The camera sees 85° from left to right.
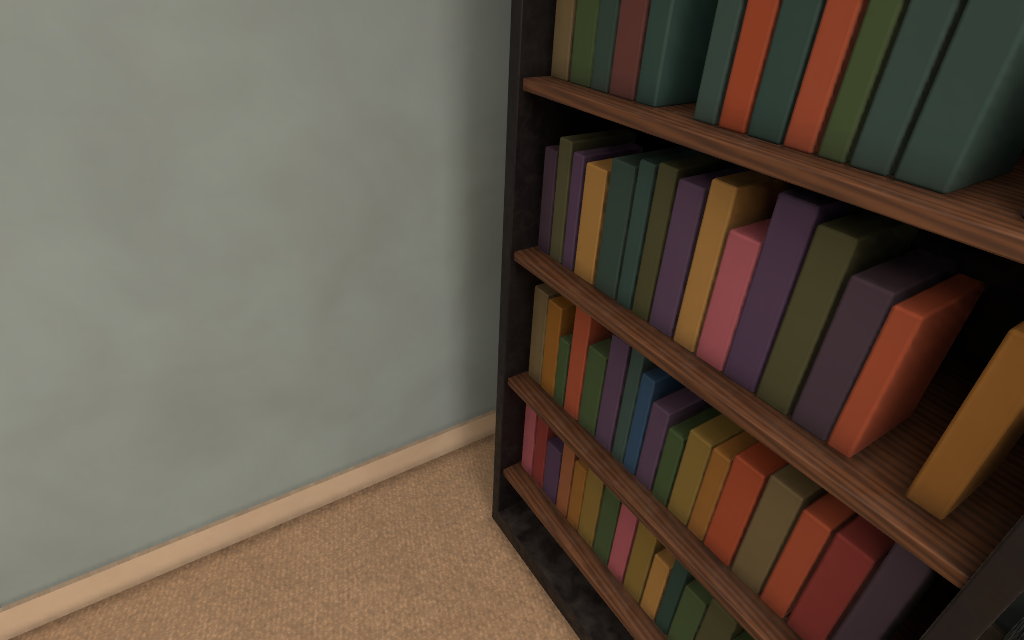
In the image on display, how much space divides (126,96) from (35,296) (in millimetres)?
425

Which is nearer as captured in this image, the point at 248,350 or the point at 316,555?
the point at 248,350

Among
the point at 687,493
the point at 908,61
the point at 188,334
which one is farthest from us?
the point at 188,334

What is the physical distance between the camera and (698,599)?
1.08 meters

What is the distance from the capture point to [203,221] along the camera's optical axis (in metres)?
1.17

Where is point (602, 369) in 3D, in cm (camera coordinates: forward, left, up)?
(113.9, -18.4, -10.1)

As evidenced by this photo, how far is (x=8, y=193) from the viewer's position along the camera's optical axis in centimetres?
97.9

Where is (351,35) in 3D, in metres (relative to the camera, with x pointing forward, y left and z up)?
(1.158, 0.332, 0.588)

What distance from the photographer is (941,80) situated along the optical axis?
1.783 ft

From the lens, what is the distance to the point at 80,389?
1200mm

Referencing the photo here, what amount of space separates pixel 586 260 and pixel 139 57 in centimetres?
87.9

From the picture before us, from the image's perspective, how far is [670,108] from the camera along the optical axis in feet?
2.81

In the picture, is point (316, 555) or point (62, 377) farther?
point (316, 555)

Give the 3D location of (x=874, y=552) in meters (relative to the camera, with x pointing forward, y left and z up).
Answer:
(0.754, -0.488, -0.313)

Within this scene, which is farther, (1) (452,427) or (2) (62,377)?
(1) (452,427)

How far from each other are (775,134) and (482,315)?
1.15 meters

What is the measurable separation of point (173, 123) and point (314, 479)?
1.06 meters

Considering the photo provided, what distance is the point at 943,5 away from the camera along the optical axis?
52.7 centimetres

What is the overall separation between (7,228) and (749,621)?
56.88 inches

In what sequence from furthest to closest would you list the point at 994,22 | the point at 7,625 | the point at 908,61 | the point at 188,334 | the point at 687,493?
the point at 7,625 > the point at 188,334 > the point at 687,493 > the point at 908,61 > the point at 994,22

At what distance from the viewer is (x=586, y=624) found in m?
1.41

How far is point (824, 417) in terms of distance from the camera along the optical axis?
2.449 ft

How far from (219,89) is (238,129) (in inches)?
3.11
